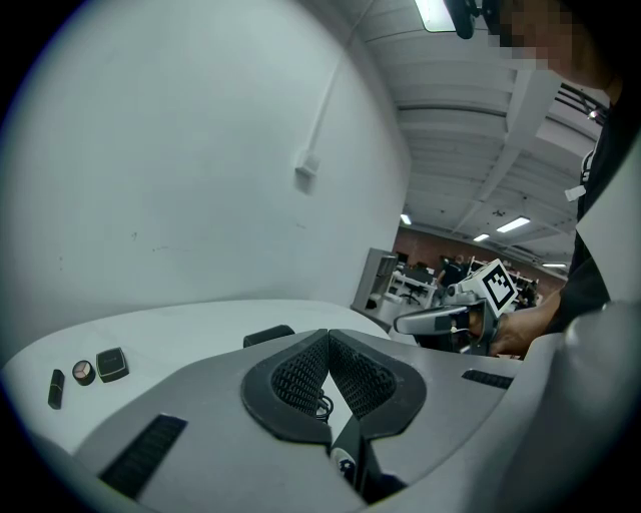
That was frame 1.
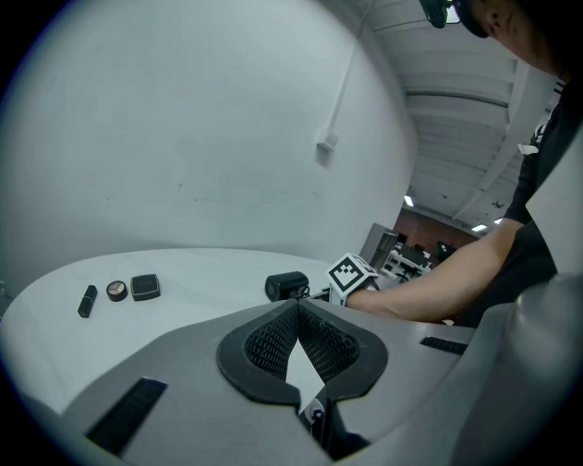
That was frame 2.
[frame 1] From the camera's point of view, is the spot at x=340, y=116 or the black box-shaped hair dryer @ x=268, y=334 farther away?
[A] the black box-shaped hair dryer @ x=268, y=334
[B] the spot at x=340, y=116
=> [B]
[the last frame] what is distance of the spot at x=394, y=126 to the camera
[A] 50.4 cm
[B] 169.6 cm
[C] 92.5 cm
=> [C]
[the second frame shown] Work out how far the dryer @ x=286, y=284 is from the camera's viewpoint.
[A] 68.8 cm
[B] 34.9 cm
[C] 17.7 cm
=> [B]
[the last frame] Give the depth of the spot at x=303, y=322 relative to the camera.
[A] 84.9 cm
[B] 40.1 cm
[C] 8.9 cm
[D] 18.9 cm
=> [C]
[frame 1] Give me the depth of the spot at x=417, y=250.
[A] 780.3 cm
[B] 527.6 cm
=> [B]
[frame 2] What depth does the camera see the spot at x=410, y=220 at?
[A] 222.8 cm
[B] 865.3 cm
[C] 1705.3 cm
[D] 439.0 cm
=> [D]
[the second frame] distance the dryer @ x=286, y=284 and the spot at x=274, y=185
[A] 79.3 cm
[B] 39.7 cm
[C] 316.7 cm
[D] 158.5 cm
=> [B]
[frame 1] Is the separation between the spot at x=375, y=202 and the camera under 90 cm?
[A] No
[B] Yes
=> [A]
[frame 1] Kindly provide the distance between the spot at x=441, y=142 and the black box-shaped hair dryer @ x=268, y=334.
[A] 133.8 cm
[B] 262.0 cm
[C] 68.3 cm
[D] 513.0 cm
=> [B]
